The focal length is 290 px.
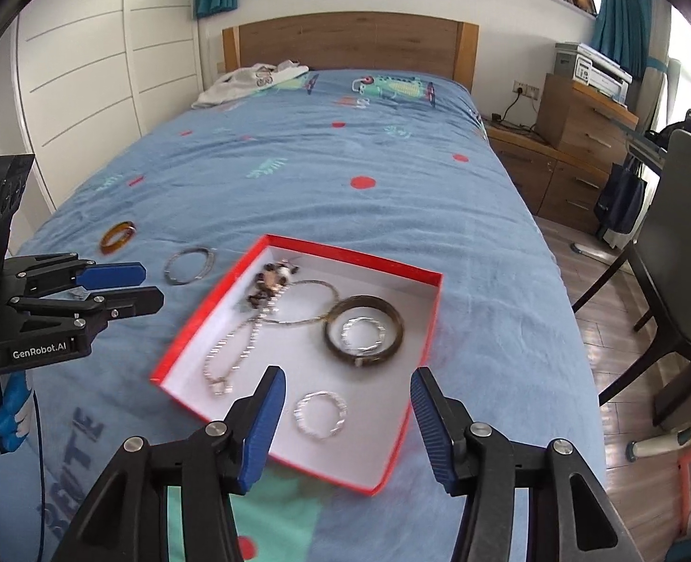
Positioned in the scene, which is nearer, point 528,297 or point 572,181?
point 528,297

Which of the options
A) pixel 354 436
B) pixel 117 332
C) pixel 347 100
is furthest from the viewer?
pixel 347 100

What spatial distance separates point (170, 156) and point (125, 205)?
25.5 cm

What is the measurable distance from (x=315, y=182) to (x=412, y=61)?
1.393 m

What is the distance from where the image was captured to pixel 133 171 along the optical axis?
2.003ft

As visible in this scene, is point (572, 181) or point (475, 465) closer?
point (475, 465)

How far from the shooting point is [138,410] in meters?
0.208

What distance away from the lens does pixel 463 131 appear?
833 millimetres

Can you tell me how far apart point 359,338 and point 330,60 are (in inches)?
69.03

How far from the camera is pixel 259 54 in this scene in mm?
1388

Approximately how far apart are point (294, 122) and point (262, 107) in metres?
0.354

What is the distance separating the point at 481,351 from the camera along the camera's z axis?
24.8cm

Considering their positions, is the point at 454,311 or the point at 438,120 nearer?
the point at 454,311

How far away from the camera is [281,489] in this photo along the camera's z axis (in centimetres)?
17.1

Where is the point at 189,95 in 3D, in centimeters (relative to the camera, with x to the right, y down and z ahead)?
(-108.9, -132.2, 152.5)

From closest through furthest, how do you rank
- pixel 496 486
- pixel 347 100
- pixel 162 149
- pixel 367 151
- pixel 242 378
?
pixel 496 486
pixel 242 378
pixel 367 151
pixel 162 149
pixel 347 100

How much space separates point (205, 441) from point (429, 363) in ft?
0.695

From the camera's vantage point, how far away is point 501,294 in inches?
11.91

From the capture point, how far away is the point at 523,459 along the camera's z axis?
6.0 centimetres

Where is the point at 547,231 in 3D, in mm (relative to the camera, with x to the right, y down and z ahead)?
(1094, -286, 1295)

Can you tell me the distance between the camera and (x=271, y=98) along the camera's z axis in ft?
3.587

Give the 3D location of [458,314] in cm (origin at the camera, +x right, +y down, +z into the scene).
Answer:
(11.4, 3.3, 27.9)

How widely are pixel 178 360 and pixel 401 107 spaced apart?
1127 millimetres
